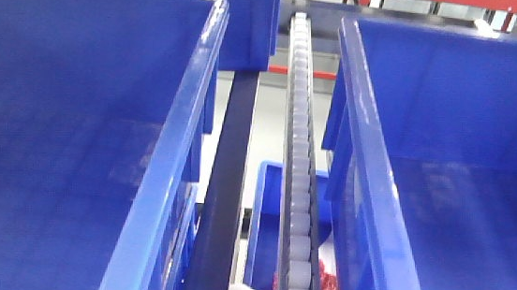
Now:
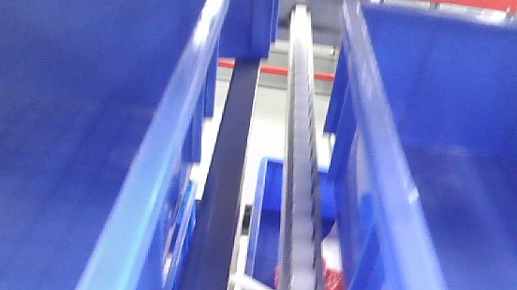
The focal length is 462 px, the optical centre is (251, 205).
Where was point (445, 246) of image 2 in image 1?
[441, 264]
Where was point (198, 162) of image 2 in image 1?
[197, 180]
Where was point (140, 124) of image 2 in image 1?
[140, 139]
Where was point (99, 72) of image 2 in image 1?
[99, 87]
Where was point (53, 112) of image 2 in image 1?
[54, 126]
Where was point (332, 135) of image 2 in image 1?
[331, 151]
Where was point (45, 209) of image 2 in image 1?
[45, 228]
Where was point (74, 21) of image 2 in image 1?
[74, 37]
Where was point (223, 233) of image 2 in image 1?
[221, 254]
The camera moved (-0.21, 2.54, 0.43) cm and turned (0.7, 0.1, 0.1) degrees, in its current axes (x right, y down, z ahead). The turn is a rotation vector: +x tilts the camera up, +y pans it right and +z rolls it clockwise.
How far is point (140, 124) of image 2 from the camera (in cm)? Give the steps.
In image 1: (140, 139)
Lens distortion: small
Corrected for the turn = (140, 139) rotated by (-0.7, -0.1, -0.1) degrees = (139, 145)
Shift in y = 145 - 124 = 21 px
Pixels from centre = 145 - 205 = -60 px
Depth = (focal length · move down - pixels from centre · move ahead) / shift = (462 · 2.54 - (-60) · 0.43) / 21 = (1173.48 - (-25.8)) / 21 = 1199.28 / 21 = 57.1 cm
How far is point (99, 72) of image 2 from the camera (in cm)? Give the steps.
In image 1: (99, 87)
Lens distortion: small
Corrected for the turn = (99, 87) rotated by (-0.7, -0.1, -0.1) degrees = (98, 93)
Shift in y = 93 - 72 = 21 px
Pixels from centre = 93 - 205 = -112 px
Depth = (focal length · move down - pixels from centre · move ahead) / shift = (462 · 2.54 - (-112) · 0.43) / 21 = (1173.48 - (-48.16)) / 21 = 1221.64 / 21 = 58.2 cm
